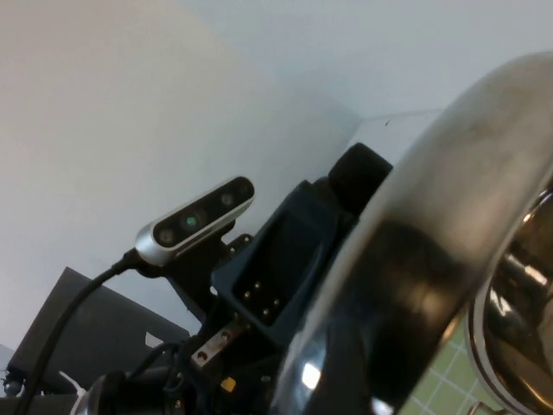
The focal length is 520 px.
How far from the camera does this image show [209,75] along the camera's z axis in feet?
4.011

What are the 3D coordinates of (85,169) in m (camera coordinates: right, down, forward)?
(-0.442, -0.114, 1.229)

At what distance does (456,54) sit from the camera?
0.796m

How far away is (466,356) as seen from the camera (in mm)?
583

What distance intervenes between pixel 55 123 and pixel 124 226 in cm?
28.4

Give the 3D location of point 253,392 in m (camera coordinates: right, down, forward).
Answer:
(-0.012, 0.097, 0.293)

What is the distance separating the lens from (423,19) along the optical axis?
772mm

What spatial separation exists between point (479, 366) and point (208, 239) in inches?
9.73

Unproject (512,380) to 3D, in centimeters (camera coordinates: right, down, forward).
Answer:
(18.5, 12.6, 41.2)

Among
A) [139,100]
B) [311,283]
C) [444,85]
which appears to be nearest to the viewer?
[311,283]

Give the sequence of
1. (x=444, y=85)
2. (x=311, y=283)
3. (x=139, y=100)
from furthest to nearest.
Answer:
(x=139, y=100), (x=444, y=85), (x=311, y=283)

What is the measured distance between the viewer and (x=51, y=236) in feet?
4.117

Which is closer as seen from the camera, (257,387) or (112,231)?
(257,387)

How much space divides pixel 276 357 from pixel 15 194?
112.7 centimetres

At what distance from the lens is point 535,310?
0.453 m

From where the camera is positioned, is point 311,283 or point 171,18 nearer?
point 311,283

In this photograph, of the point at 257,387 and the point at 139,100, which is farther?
the point at 139,100

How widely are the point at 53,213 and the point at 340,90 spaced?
72.3 centimetres

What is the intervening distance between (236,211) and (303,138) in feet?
3.264

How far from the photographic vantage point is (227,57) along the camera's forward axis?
122.3 cm

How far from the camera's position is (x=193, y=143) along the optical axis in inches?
49.66

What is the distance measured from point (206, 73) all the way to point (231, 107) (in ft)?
0.318

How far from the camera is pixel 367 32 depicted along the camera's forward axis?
2.941 feet
